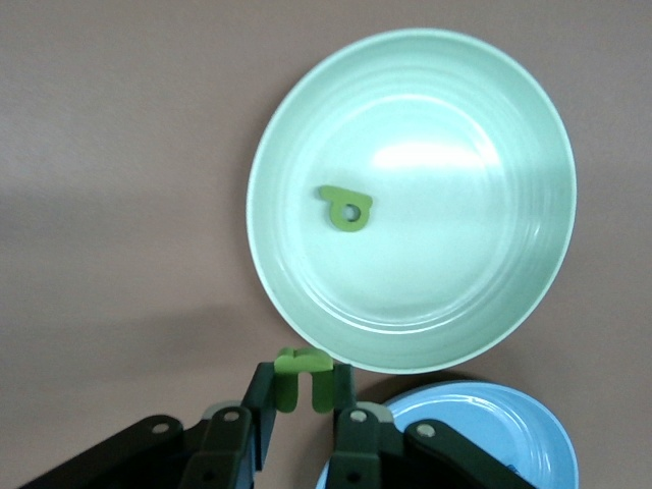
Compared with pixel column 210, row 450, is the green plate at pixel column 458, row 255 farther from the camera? Yes
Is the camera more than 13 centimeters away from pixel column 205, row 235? Yes
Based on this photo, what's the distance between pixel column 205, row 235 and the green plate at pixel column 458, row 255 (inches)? About 6.4 inches
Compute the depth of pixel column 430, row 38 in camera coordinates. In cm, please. About 21.1 centimeters
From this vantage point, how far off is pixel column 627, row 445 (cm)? About 31.9 centimeters
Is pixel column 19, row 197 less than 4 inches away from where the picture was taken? No
